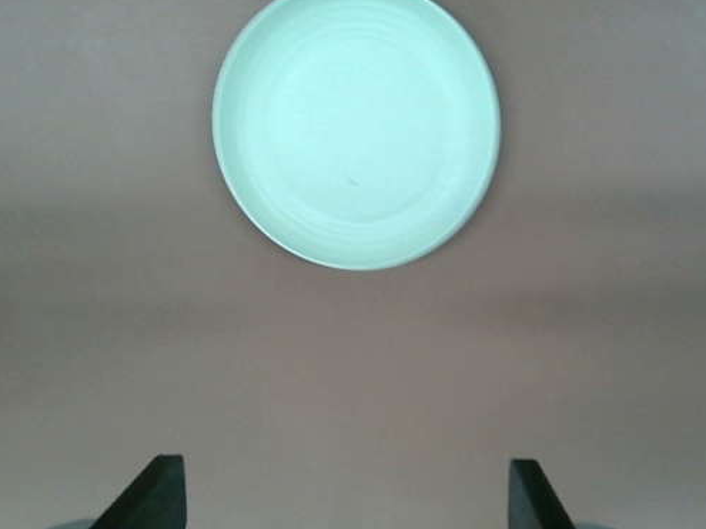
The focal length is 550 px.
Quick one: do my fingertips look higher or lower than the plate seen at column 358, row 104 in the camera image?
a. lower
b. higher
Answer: a
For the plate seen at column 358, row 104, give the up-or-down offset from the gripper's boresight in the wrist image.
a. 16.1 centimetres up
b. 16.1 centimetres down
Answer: a
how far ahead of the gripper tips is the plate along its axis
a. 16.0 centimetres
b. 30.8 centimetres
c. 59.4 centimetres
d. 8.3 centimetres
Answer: b
